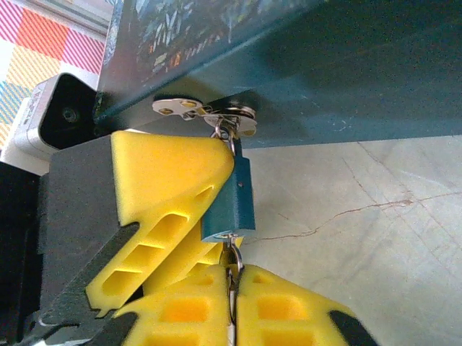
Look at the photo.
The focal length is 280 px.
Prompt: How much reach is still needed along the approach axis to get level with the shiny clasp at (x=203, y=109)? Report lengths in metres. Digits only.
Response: 0.021

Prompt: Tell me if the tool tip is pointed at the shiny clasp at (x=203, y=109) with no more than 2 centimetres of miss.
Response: no

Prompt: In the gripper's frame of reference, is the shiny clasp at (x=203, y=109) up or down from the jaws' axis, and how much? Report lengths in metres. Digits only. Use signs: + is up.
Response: 0.051

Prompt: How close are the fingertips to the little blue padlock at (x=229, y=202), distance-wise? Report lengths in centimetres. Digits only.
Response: 2.8

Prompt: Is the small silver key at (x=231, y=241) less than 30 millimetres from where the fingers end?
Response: yes

